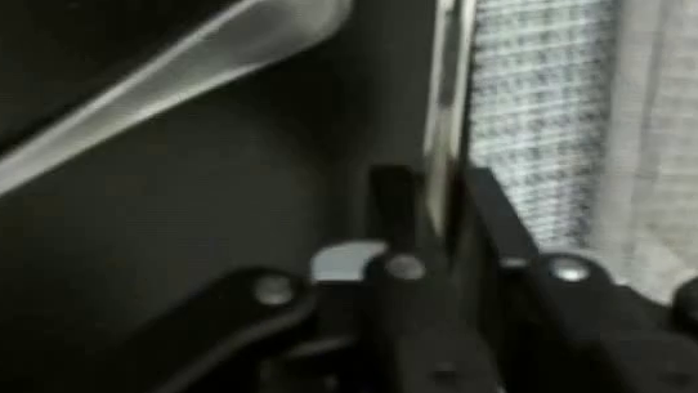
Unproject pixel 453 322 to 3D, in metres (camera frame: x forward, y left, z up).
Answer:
(0.116, -0.012, -0.015)

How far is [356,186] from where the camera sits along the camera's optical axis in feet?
0.635

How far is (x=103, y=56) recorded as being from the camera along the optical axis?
0.541 feet

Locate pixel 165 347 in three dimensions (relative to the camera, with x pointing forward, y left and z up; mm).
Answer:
(110, 21, -17)

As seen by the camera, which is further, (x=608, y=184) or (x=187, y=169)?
(x=608, y=184)

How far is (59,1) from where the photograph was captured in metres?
0.158

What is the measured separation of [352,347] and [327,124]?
0.070m

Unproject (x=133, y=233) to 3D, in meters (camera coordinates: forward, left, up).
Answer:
(0.183, 0.042, -0.007)

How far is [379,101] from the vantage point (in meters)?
0.186

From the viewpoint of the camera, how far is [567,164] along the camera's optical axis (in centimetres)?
20.7

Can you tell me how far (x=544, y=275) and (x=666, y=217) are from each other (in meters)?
0.086

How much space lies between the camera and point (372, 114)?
18.7 centimetres

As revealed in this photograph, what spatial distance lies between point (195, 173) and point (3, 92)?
0.039m

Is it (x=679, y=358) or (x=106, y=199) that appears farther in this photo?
(x=106, y=199)

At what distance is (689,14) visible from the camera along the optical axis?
188mm

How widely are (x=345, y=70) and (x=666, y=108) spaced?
66 millimetres

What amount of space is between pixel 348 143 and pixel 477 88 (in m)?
0.028

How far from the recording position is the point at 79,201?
176 mm

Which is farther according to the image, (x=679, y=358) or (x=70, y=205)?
(x=70, y=205)

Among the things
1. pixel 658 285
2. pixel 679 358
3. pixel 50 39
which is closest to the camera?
pixel 679 358

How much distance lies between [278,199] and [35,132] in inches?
1.96

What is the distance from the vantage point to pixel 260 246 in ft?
0.634

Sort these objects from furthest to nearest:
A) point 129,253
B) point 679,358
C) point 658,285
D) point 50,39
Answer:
point 658,285, point 129,253, point 50,39, point 679,358
